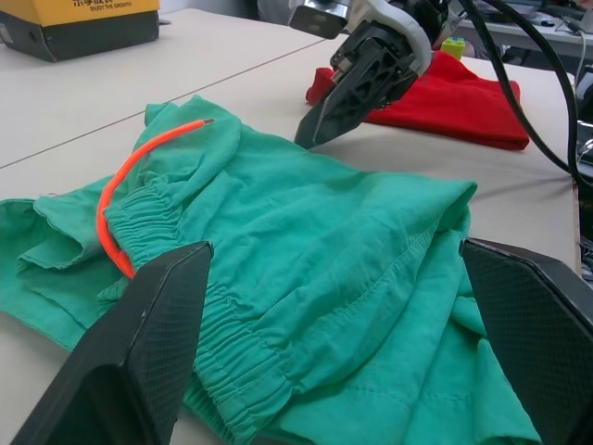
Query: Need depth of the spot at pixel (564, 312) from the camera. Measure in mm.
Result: About 62 mm.
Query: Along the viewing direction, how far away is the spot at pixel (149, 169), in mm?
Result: 221 mm.
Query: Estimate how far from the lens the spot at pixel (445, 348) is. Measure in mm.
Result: About 155 mm.
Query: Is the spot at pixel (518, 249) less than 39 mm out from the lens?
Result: nope
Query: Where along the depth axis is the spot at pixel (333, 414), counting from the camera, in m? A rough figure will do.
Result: That's 0.13 m.
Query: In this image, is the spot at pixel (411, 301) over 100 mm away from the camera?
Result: yep
